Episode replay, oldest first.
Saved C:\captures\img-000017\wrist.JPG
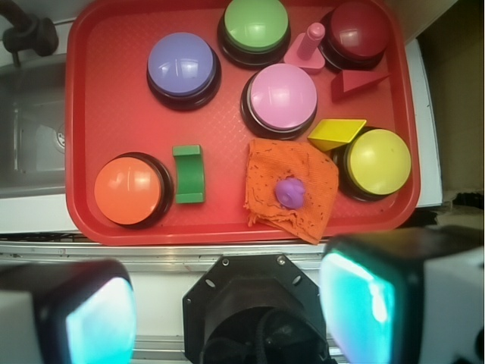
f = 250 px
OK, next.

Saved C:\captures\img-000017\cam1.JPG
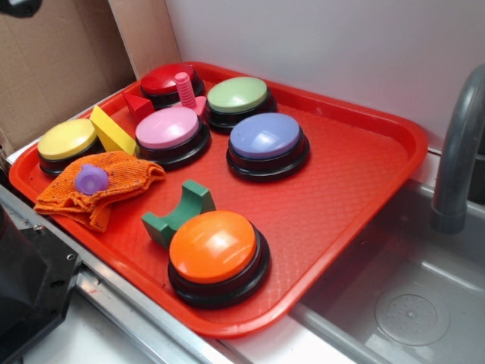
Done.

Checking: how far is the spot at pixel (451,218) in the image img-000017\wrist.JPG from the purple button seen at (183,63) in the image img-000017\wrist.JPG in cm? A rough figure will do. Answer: ~37 cm
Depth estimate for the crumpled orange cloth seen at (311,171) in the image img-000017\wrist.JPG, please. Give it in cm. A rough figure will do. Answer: ~27 cm
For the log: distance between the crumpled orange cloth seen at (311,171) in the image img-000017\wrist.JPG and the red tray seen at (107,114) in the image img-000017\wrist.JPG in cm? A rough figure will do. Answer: ~24 cm
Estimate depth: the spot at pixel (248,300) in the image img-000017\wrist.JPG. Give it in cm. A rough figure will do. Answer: ~21 cm
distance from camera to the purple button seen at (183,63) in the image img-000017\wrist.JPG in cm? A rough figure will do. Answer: ~26 cm
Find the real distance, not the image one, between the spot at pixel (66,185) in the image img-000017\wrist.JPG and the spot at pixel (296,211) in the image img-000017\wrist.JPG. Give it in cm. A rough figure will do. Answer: ~26 cm
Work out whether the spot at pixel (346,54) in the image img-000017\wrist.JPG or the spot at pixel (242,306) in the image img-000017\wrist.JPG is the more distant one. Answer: the spot at pixel (346,54) in the image img-000017\wrist.JPG
